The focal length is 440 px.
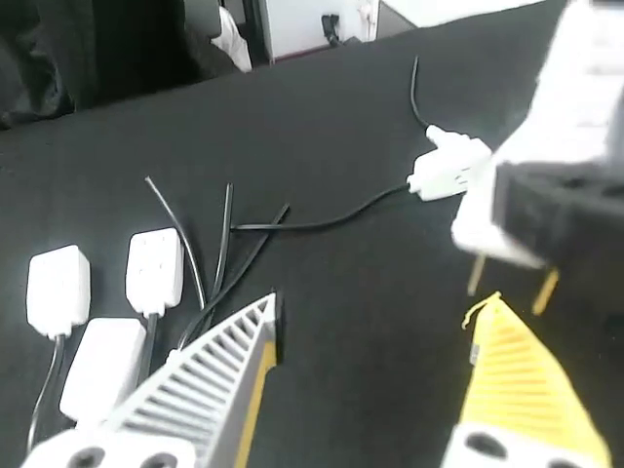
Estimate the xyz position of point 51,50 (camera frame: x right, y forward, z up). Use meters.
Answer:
(-0.237, 0.421, 0.169)

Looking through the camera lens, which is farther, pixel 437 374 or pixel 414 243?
pixel 414 243

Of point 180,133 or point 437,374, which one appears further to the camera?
point 180,133

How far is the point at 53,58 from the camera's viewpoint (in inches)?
16.72

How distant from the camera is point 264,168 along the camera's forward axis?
0.355 m

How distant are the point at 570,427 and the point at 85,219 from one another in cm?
32.7

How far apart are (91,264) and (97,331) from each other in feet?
0.228

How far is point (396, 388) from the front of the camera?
0.233 m

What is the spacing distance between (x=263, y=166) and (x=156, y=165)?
0.089 meters

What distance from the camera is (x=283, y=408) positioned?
0.230m

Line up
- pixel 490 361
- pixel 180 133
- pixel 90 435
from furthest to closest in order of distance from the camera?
pixel 180 133
pixel 490 361
pixel 90 435

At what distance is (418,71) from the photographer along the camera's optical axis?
43.6 cm

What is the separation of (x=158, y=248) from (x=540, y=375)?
23.4 cm

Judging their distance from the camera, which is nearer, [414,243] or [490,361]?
[490,361]

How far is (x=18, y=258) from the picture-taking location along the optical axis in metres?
0.309

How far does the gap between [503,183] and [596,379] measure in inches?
7.64

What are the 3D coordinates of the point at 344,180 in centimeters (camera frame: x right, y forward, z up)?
(3.3, 34.0, 3.7)

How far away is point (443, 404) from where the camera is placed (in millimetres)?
226

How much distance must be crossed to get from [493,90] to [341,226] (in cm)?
21.7

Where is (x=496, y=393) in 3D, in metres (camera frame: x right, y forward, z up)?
(0.042, 0.096, -0.036)

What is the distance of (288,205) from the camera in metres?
0.325

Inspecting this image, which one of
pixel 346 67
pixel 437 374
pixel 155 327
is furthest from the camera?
pixel 346 67

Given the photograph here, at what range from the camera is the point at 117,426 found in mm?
79
